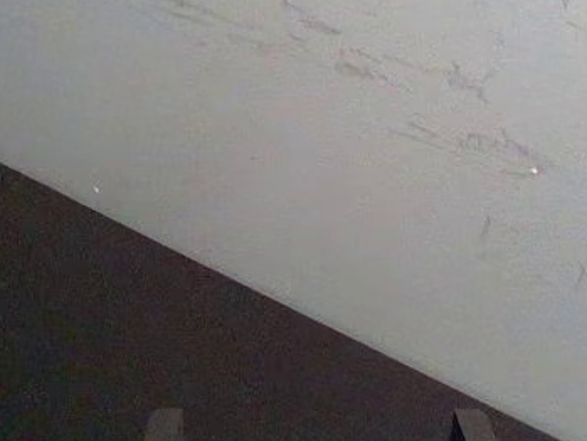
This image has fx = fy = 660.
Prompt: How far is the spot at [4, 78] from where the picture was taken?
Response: Depth: 466 millimetres.

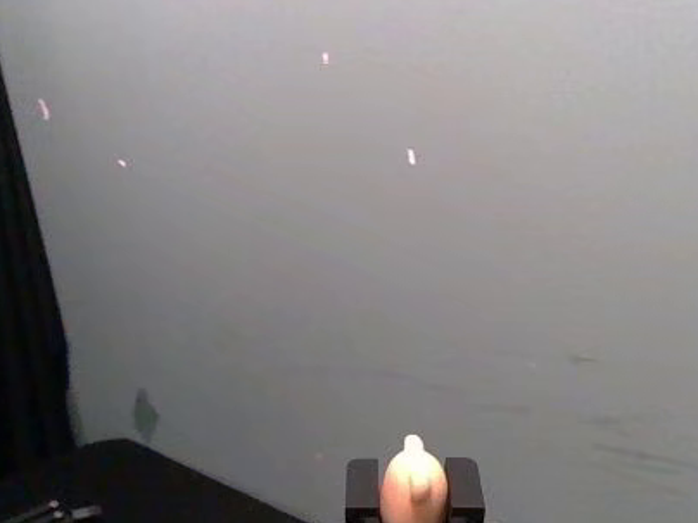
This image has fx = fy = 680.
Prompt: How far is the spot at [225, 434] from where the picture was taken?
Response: Depth: 767 millimetres.

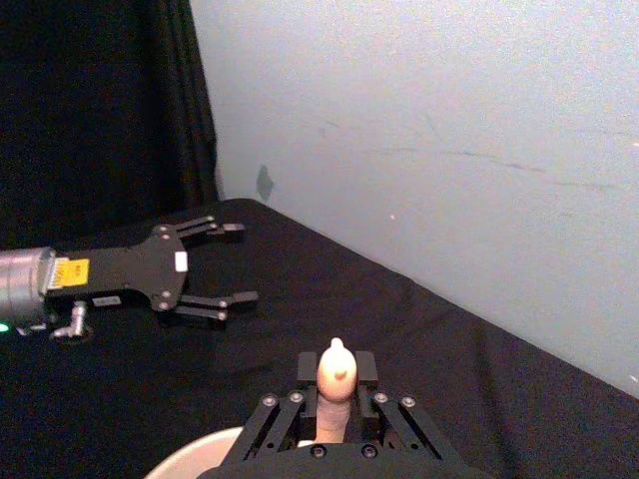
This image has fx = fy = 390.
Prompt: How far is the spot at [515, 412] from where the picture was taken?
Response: Depth: 324 millimetres.

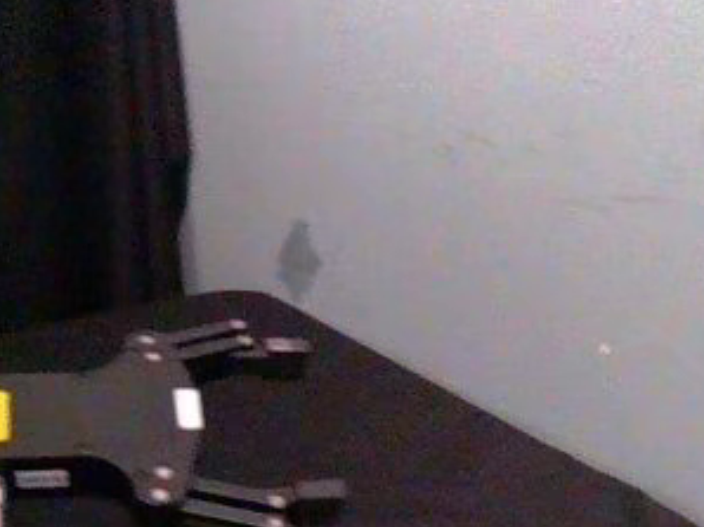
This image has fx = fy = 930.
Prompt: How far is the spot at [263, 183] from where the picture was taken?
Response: Depth: 854 millimetres.

